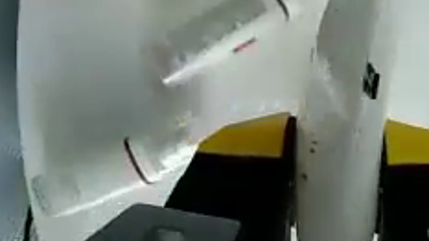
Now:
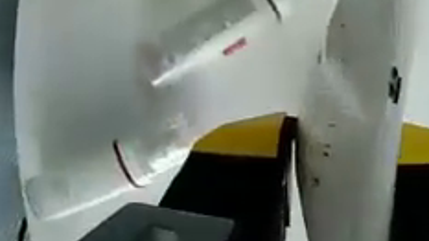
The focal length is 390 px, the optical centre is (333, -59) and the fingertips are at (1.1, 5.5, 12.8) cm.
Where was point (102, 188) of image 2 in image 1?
[112, 185]
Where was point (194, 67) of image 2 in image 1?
[204, 66]
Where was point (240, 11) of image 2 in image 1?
[250, 12]
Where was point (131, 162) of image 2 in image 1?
[142, 159]
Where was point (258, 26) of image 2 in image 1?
[268, 26]
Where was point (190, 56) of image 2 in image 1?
[201, 55]
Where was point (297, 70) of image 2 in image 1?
[302, 70]
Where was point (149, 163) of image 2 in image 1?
[160, 160]
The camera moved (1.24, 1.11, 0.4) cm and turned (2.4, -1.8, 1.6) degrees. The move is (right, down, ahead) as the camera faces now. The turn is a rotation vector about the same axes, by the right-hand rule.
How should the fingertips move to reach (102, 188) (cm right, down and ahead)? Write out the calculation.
In image 1: (112, 185)
Lens distortion: too large to triangulate
Depth ≈ 14.7 cm
Right of the camera ≈ -12.2 cm
Down from the camera ≈ 13.0 cm
Offset = (right, down, depth) - fingertips = (-12.2, 13.0, 14.7) - (1.1, 5.5, 12.8) = (-13.3, 7.5, 1.9) cm
Between the fingers? no
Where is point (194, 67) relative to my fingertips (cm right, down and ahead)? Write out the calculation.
In image 1: (204, 66)
Lens distortion: too large to triangulate
Depth ≈ 18.9 cm
Right of the camera ≈ -7.4 cm
Down from the camera ≈ 6.6 cm
Offset = (right, down, depth) - fingertips = (-7.4, 6.6, 18.9) - (1.1, 5.5, 12.8) = (-8.5, 1.1, 6.1) cm
Between the fingers? no
